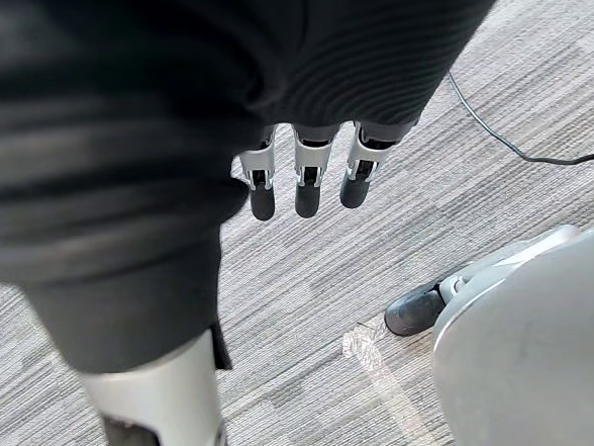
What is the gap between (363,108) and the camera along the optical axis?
8.3 centimetres

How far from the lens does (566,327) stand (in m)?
0.12

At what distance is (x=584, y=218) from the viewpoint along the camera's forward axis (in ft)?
1.69

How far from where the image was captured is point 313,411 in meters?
0.56

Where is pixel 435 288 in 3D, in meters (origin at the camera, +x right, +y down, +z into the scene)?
(0.232, 0.111, 0.520)

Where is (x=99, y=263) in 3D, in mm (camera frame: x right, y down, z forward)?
(-31, 6, 46)

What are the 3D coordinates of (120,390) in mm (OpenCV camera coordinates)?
(-34, 32, 56)

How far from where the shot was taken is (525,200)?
541 mm

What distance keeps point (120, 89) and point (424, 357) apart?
60.5 cm

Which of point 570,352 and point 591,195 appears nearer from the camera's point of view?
point 570,352

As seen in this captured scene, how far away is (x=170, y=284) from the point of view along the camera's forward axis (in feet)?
0.18

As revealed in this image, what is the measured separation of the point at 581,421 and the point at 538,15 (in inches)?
29.91

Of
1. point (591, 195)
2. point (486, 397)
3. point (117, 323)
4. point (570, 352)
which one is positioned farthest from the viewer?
point (591, 195)

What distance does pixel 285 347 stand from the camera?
59.5 cm

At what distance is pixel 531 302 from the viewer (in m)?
0.13

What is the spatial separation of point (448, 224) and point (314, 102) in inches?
21.92

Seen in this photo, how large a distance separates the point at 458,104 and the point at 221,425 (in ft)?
2.23

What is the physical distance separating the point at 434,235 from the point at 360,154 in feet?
1.60

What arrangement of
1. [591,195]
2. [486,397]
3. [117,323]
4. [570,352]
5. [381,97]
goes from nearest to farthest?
[117,323]
[381,97]
[570,352]
[486,397]
[591,195]

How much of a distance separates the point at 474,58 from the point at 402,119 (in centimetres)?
67.0

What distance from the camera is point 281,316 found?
0.61 metres

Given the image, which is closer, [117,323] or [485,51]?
[117,323]

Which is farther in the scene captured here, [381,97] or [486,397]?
[486,397]
